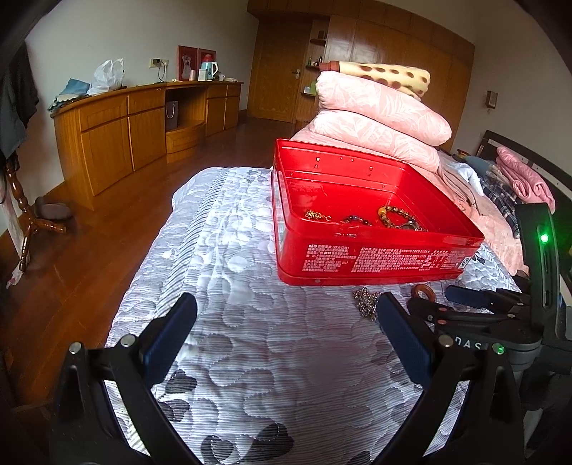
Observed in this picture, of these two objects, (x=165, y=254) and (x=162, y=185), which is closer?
(x=165, y=254)

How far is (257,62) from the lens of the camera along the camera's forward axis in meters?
3.051

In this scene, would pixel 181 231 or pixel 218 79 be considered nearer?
pixel 181 231

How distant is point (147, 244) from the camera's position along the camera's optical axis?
88.3cm

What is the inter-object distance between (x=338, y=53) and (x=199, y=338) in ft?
11.816

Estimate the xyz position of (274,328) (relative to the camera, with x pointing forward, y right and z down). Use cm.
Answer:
(15.4, -1.0, 7.0)

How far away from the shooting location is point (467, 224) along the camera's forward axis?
0.727 feet

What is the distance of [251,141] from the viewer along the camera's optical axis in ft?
7.523

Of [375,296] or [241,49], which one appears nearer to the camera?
[375,296]

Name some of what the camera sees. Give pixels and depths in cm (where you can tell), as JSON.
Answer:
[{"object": "amber bead", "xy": [400, 216], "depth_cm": 31.7}, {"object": "gold charm", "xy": [316, 215]}, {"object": "red tin box", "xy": [379, 258], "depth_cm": 17.8}, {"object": "silver chain necklace", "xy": [366, 302]}, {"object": "wooden floor", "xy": [89, 258]}, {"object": "wooden sideboard", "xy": [143, 132], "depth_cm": 118.9}]

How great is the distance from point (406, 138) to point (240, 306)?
99.7 centimetres

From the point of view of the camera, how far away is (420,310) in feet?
0.520

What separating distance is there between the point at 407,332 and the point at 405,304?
13.5 cm

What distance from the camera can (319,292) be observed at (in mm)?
189

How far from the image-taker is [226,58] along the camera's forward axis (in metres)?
2.347

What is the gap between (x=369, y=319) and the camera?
0.171 metres

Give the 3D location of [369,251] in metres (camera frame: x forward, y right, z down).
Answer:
(0.171, 0.067, 0.014)

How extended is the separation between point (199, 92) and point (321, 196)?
7.022ft
